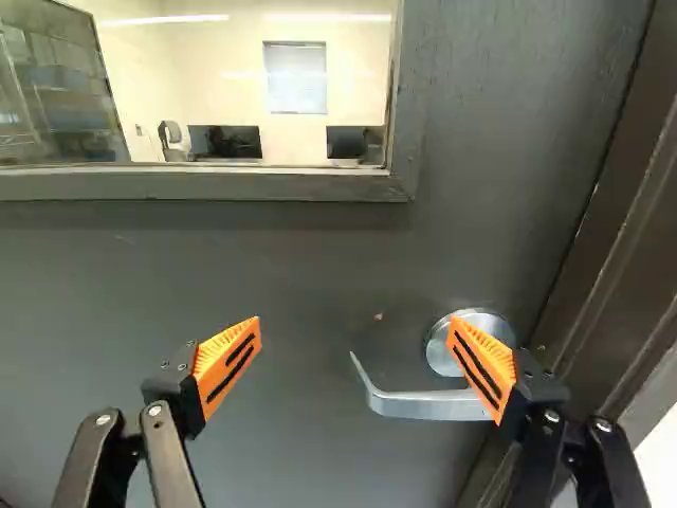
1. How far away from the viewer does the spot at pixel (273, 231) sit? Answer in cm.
Roughly 21.3 cm
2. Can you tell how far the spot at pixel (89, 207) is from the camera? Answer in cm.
Roughly 20.4 cm
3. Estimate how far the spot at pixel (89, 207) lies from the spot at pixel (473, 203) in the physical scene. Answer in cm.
Roughly 31.3 cm
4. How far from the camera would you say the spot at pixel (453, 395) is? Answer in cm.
Roughly 20.3 cm
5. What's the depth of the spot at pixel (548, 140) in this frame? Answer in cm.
Roughly 18.0 cm
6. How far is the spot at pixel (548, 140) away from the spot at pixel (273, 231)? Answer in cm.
Roughly 22.0 cm
